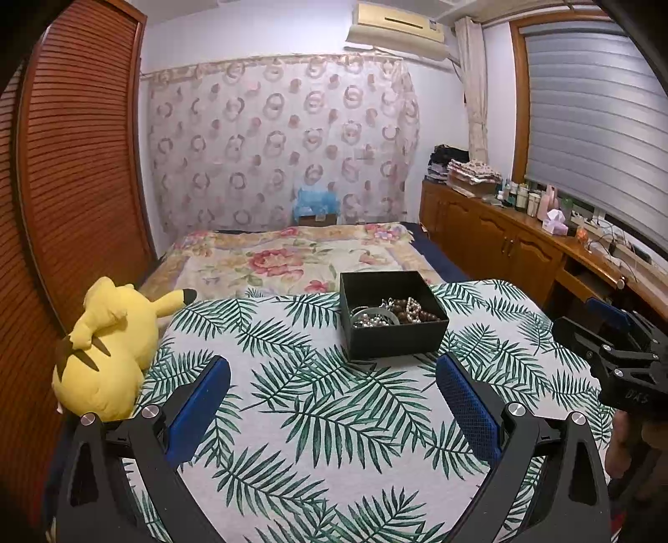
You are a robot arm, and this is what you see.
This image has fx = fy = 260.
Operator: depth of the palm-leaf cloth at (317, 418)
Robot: Approx. 24.8 centimeters
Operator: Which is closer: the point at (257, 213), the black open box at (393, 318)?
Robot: The black open box at (393, 318)
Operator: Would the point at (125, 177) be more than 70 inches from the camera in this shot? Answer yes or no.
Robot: No
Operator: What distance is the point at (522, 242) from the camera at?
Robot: Approx. 116.6 centimeters
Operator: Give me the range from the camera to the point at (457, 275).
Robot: Approx. 109.0 centimeters
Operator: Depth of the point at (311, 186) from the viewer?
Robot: Approx. 205.8 centimeters
